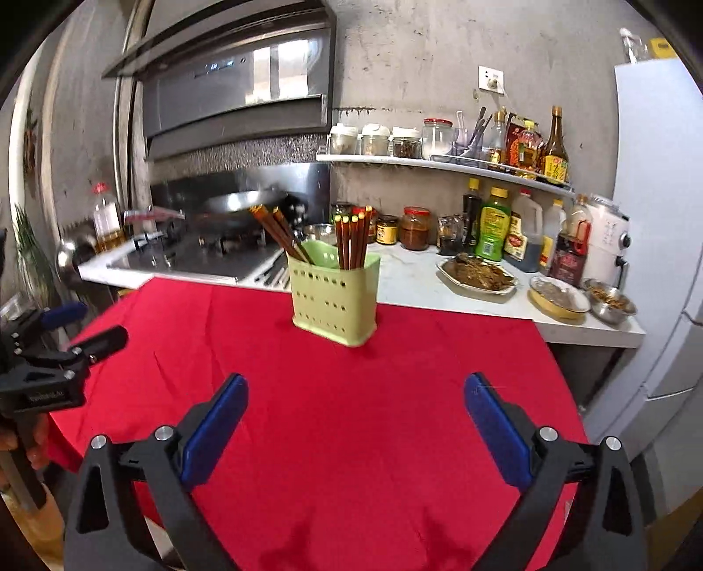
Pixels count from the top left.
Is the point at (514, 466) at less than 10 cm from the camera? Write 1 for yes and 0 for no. 1
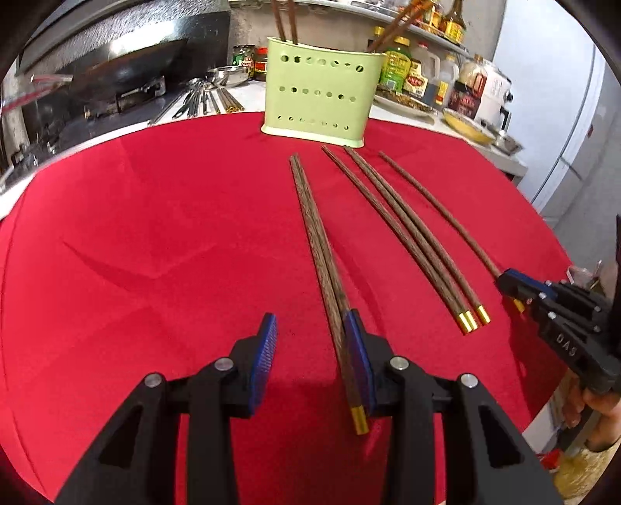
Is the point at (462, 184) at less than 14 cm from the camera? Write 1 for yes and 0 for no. 0
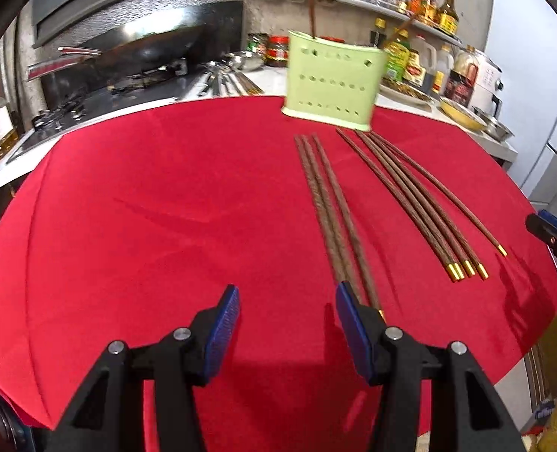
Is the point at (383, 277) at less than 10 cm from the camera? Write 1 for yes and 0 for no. 0
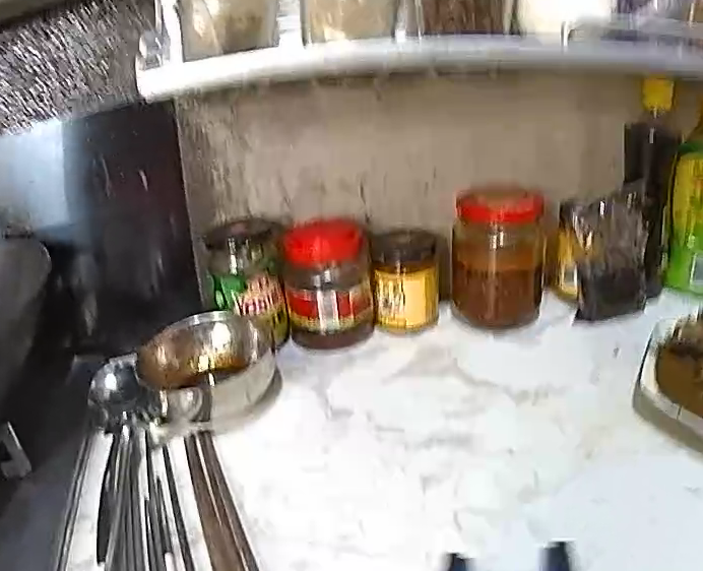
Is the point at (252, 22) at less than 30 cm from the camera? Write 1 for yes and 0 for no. 0
